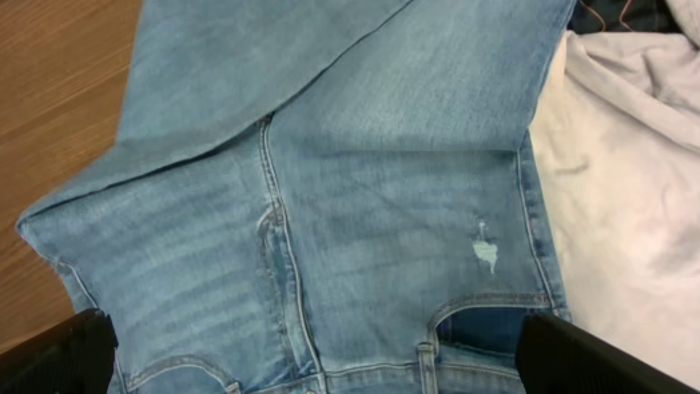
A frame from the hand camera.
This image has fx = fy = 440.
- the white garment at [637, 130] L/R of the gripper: right
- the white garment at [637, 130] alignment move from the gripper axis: right by 24 cm / down by 3 cm
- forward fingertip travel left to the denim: 26 cm
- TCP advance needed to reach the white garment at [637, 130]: 23 cm
